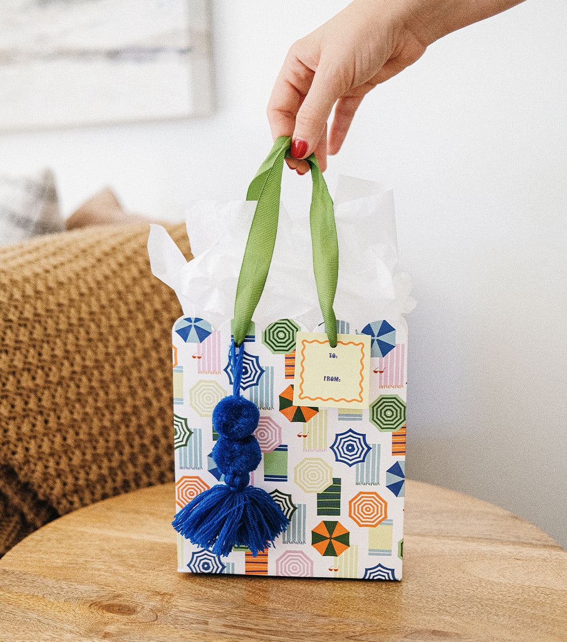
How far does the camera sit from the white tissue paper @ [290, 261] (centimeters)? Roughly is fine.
56cm
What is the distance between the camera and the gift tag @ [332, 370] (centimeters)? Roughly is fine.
54cm
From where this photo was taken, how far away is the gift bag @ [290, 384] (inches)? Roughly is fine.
22in
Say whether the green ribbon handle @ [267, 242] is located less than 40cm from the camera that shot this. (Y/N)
N
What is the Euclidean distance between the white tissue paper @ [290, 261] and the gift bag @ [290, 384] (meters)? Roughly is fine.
0.08m
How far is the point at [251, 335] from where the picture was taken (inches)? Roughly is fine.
21in
